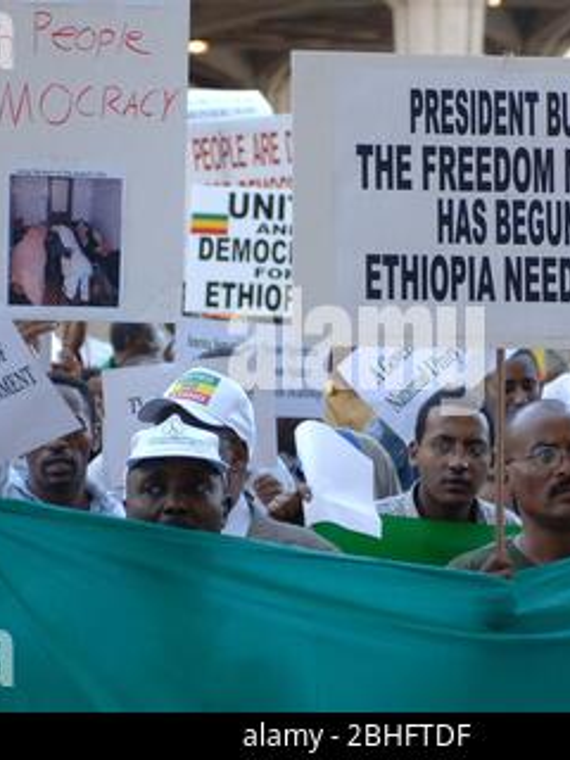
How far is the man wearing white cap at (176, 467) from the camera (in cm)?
1062.1
